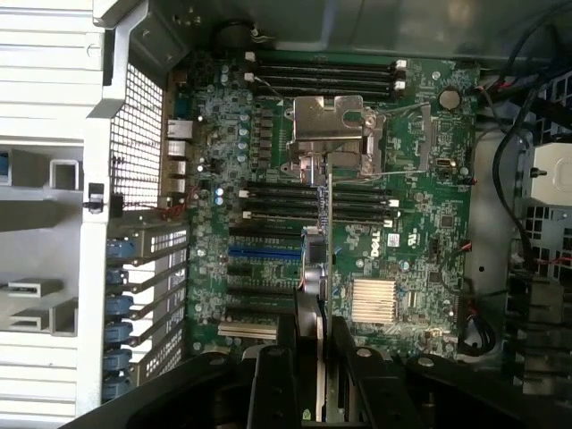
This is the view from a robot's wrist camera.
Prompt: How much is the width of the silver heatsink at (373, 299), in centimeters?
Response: around 4.4 cm

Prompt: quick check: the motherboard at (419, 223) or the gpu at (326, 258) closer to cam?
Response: the gpu

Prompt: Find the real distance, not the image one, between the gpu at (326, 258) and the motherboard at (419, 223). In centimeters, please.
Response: around 24.0 cm

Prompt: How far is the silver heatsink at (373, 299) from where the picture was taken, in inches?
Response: around 13.9 in

